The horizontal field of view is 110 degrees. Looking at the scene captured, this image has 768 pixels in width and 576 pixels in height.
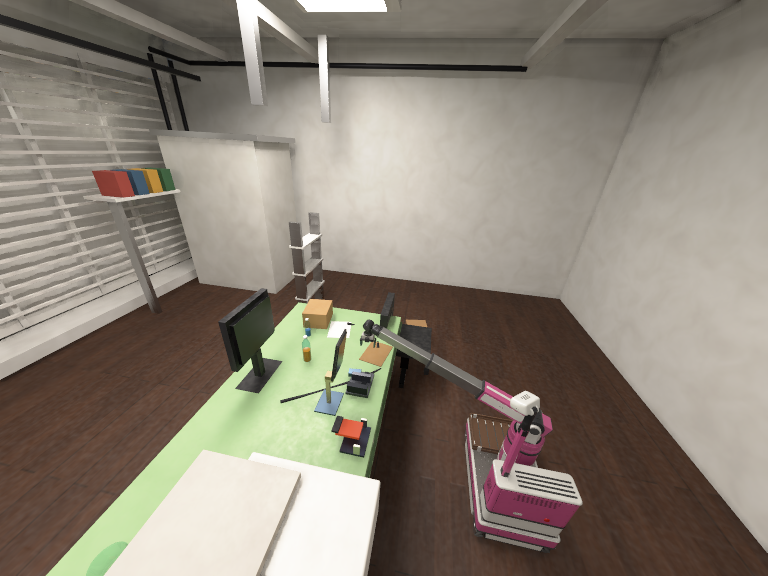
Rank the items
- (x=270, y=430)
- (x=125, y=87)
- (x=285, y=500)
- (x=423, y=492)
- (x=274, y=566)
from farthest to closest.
(x=125, y=87)
(x=423, y=492)
(x=270, y=430)
(x=285, y=500)
(x=274, y=566)

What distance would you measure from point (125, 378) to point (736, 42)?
7.366 metres

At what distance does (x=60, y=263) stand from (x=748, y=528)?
308.07 inches

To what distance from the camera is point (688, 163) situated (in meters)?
3.034

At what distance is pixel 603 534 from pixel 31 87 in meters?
7.412

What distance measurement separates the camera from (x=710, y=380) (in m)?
2.529

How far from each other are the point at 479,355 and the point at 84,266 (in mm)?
5700

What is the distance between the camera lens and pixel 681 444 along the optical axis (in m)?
2.716

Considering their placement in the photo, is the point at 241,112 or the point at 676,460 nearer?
the point at 676,460

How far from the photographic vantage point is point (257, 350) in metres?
2.104

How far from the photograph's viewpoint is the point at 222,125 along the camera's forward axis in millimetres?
5115

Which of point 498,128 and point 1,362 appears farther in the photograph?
point 498,128

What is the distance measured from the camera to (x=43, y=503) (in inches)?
80.33

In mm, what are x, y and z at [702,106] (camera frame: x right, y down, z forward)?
(3478, -1982, 2956)

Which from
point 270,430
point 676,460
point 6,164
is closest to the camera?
point 270,430

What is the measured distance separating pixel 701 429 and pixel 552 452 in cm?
139.7

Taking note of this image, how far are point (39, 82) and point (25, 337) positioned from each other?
3.138 metres

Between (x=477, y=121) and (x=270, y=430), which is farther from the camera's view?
(x=477, y=121)

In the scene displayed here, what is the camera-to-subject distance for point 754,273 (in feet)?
7.543

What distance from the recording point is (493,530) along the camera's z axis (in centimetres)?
187.8

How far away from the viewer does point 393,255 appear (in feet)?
18.590

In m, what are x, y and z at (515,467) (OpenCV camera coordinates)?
(0.862, 1.176, 1.773)

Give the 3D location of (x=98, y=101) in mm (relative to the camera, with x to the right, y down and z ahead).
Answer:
(-3940, -2574, 3736)
